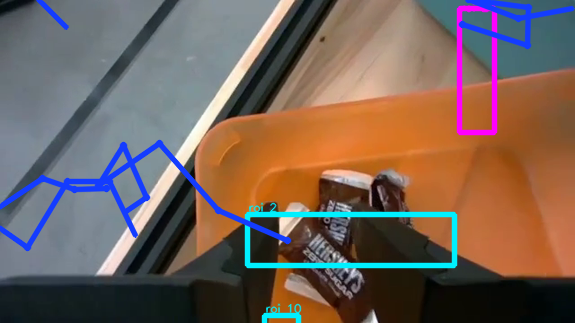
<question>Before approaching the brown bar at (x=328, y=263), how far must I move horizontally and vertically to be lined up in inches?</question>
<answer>0.4 inches right and 1.8 inches down in the end effector's frame.</answer>
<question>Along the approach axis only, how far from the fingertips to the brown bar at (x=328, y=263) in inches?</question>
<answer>Approx. 1.1 inches.</answer>
